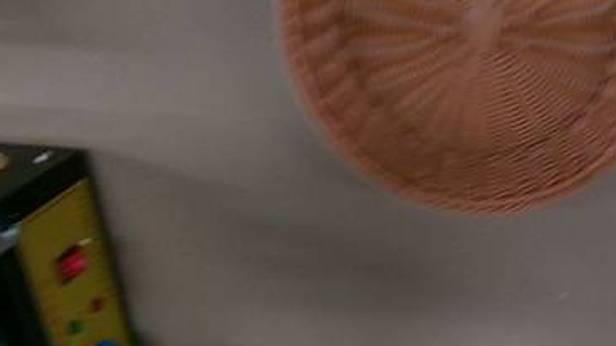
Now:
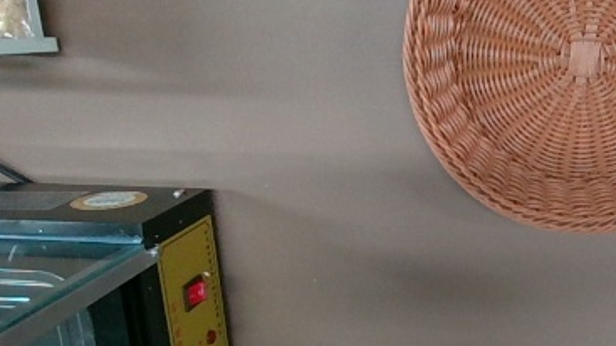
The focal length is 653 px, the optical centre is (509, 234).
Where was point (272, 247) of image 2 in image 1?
[159, 211]
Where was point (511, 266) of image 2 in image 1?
[411, 236]
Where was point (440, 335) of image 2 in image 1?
[342, 300]
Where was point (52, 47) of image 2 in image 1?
out of view
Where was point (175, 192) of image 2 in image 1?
[40, 156]
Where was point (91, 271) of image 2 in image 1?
out of view
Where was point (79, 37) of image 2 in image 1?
out of view
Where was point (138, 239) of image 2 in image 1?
out of view
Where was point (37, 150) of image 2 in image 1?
out of view
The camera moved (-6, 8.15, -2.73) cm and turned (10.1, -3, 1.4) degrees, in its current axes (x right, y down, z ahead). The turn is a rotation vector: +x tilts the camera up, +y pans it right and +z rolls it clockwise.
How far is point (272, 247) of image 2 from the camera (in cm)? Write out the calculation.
Match in image 1: (159, 211)
Lens distortion: small
Without the rotation = (159, 211) rotated by (-10.1, 3, -1.4) degrees = (200, 334)
Disparity in y = 334 − 247 = 87 px
Pixels from centre = 334 − 234 = 100 px
Depth = (focal length × move down − pixels from centre × move ahead) / disparity = (653 × 8.15 − 100 × (-2.73)) / 87 = (5321.95 − (-273)) / 87 = 5594.95 / 87 = 64.3 cm
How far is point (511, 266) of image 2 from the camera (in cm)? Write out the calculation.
Match in image 1: (411, 236)
Lens distortion: small
Without the rotation = (411, 236) rotated by (-10.1, 3, -1.4) degrees = (446, 354)
Disparity in y = 354 − 266 = 88 px
Pixels from centre = 354 − 234 = 120 px
Depth = (focal length × move down − pixels from centre × move ahead) / disparity = (653 × 8.15 − 120 × (-2.73)) / 88 = (5321.95 − (-327.6)) / 88 = 5649.55 / 88 = 64.2 cm
